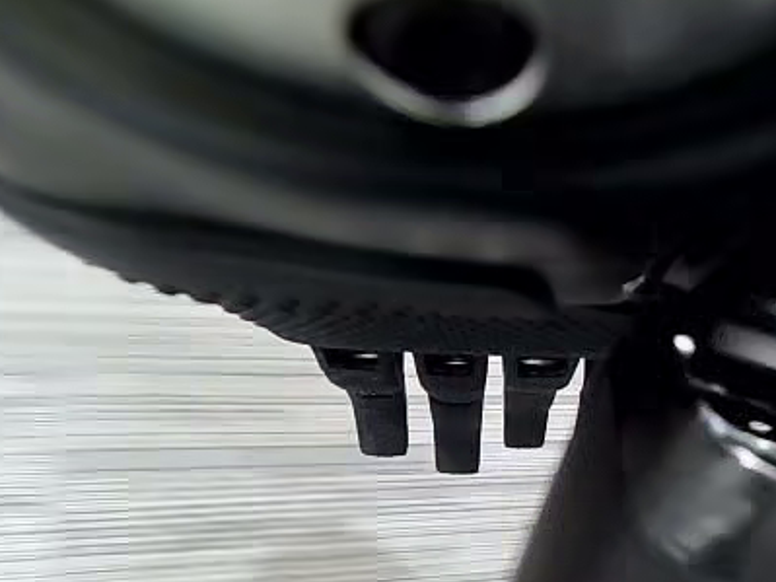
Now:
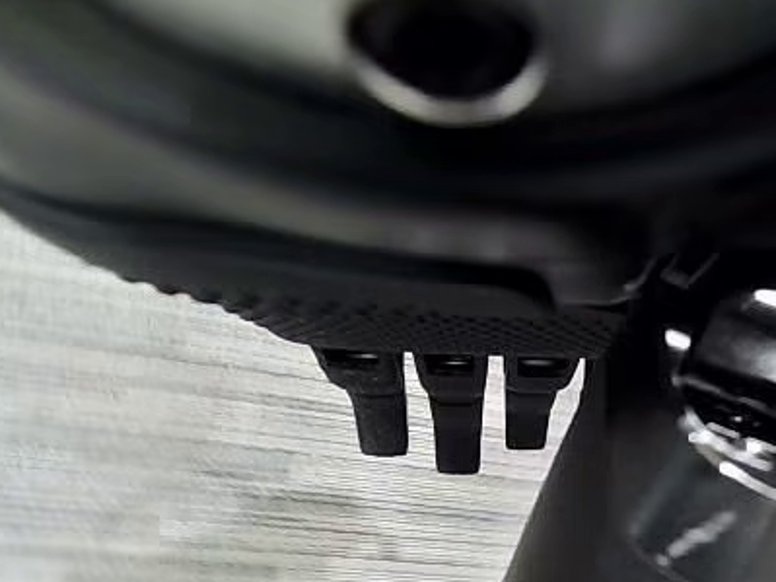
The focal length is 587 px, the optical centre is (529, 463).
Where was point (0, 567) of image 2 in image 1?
[167, 566]
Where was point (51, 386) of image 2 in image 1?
[183, 400]
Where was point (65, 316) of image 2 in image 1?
[183, 336]
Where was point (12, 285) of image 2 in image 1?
[132, 314]
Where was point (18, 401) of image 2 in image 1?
[157, 418]
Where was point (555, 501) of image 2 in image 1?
on the gripper
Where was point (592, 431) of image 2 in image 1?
on the gripper
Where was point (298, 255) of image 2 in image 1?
on the gripper
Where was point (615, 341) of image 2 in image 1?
on the gripper
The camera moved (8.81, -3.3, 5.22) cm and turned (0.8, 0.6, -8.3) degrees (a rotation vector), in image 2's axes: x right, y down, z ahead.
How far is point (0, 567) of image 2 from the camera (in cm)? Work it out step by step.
Match in image 1: (167, 566)
Lens distortion: small
Without the rotation = (167, 566) rotated by (-0.8, -0.6, 8.3) degrees = (146, 521)
Shift in x = 146 - 0 = 146 px
Pixels from centre = 146 - 529 = -383 px
Depth = (focal length * move right - pixels from centre * move ahead) / shift = (587 * 8.81 - (-383) * 5.22) / 146 = (5171.47 - (-1999.26)) / 146 = 7170.73 / 146 = 49.1 cm
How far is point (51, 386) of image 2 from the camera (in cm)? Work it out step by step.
Match in image 1: (183, 400)
Lens distortion: small
Without the rotation = (183, 400) rotated by (-0.8, -0.6, 8.3) degrees = (188, 358)
Shift in x = 188 - 51 = 137 px
Pixels from centre = 188 - 529 = -341 px
Depth = (focal length * move right - pixels from centre * move ahead) / shift = (587 * 8.81 - (-341) * 5.22) / 137 = (5171.47 - (-1780.02)) / 137 = 6951.49 / 137 = 50.7 cm
